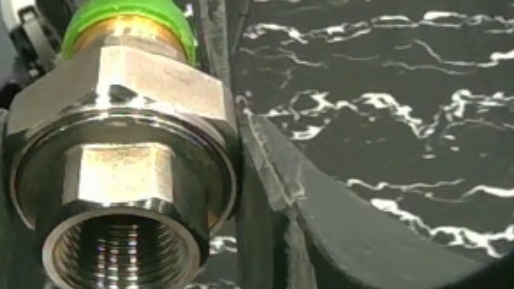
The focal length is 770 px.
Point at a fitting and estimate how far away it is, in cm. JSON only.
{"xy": [120, 136], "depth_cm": 11.9}
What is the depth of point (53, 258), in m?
0.119
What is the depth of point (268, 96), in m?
0.681
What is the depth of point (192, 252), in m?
0.120
